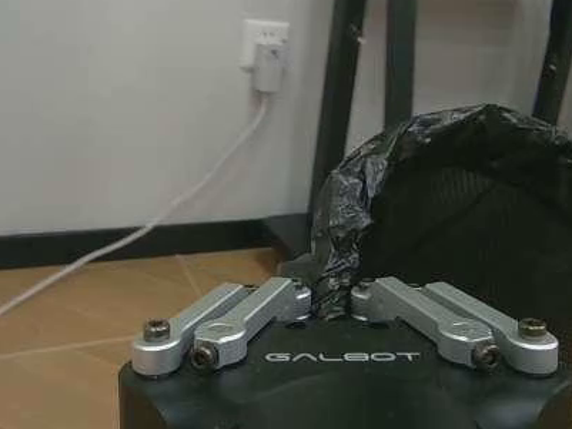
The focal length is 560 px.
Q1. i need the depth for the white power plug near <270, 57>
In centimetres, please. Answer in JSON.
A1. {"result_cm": 97.6}

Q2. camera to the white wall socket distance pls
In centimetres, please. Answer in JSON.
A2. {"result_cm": 98.0}

